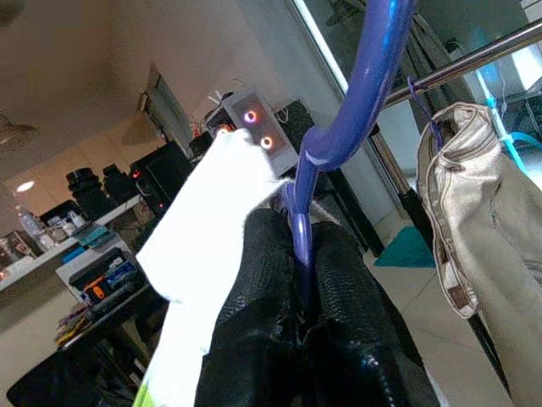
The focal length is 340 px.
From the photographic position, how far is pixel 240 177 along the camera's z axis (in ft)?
0.439

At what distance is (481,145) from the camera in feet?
1.295

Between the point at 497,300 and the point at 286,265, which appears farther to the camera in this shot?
the point at 497,300

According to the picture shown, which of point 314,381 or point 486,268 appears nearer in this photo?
point 314,381

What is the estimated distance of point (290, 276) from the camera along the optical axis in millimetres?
67

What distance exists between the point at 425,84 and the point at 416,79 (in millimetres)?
15

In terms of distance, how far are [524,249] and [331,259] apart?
0.555 m

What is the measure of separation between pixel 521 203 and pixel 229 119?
1.164 m

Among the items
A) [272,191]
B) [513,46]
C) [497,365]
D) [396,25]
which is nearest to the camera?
[396,25]

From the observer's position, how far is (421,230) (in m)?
0.583

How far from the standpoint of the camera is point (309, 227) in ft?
0.259

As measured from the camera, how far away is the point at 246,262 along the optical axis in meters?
0.073

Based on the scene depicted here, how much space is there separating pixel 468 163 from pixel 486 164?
0.060ft

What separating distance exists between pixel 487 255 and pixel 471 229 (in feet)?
0.115

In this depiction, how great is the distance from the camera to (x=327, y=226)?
0.086 metres

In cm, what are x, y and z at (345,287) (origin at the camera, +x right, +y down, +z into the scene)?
(1.4, 1.6, 6.5)

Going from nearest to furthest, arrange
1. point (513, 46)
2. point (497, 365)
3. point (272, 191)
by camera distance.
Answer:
point (272, 191), point (513, 46), point (497, 365)

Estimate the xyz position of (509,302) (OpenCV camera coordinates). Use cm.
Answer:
(27.7, 11.7, 39.8)

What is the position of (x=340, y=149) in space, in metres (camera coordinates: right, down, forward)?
(0.013, -0.010, 0.064)

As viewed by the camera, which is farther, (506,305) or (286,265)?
(506,305)

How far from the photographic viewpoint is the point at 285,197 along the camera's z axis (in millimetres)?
97

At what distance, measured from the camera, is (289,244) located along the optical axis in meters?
0.077

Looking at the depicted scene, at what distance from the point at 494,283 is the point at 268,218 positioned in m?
0.402
